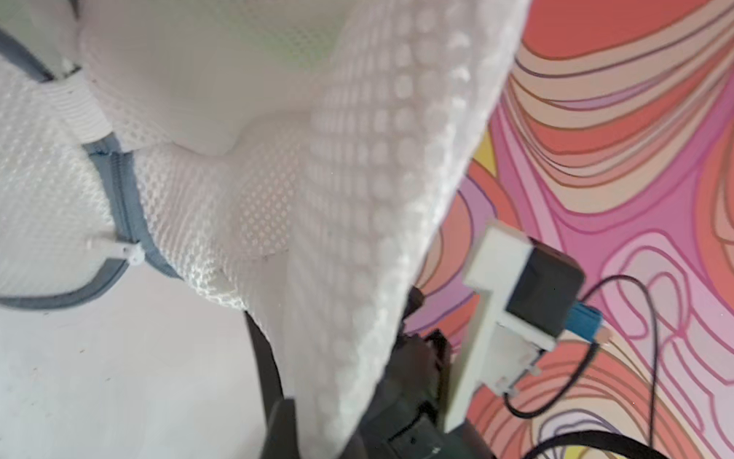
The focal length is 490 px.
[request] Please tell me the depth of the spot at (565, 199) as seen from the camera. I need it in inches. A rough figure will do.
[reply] 26 inches.
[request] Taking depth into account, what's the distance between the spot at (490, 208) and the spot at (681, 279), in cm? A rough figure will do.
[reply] 22 centimetres.
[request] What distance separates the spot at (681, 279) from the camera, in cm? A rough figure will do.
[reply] 61 centimetres.
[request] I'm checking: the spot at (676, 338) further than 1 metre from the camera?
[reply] No.
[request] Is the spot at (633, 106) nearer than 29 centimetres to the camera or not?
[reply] No.
